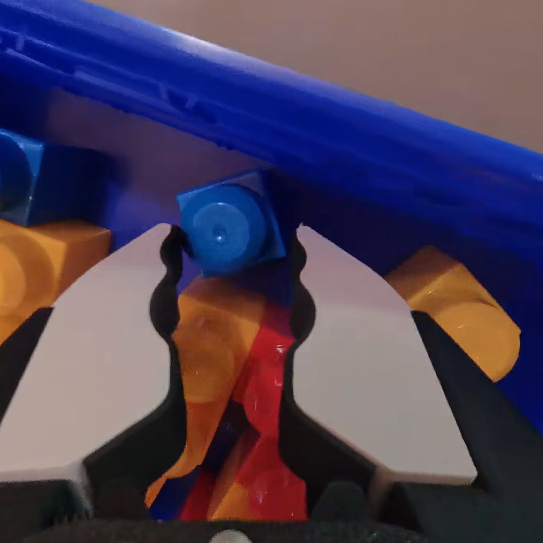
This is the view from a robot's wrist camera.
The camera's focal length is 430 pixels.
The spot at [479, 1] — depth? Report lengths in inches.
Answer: Somewhere near 6.4 inches.
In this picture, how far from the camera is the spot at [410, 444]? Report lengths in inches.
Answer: That's 2.7 inches.
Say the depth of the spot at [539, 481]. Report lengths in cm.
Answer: Around 6.6 centimetres.
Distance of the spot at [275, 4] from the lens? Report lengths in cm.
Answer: About 16.6 centimetres.
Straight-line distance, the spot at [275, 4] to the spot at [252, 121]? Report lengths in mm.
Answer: Straight line: 89 millimetres.
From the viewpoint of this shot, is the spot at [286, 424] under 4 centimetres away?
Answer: no
